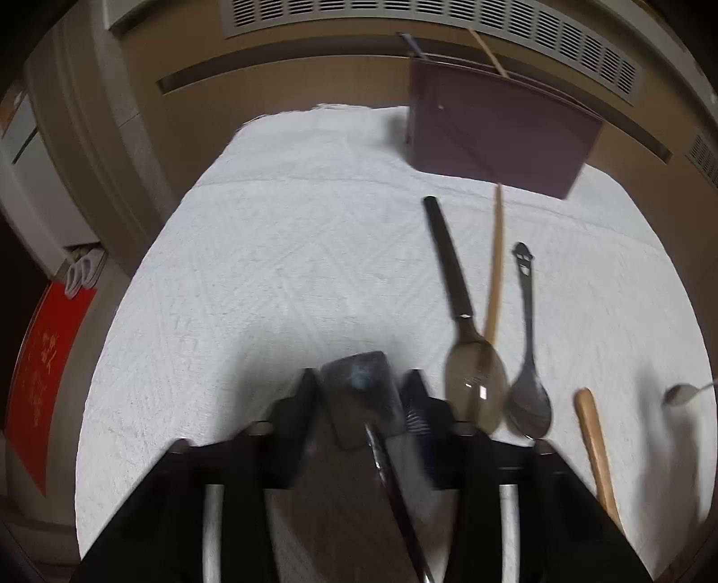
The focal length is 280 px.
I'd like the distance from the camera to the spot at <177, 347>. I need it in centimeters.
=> Looks like 13.4 centimeters.
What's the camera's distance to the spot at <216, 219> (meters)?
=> 0.191 meters from the camera.
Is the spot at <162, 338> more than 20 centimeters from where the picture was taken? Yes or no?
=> no
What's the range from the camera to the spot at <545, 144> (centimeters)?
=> 17.2 centimeters.
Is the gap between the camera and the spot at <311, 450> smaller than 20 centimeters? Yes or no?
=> yes
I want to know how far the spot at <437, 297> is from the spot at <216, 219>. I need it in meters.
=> They're about 0.175 meters apart.
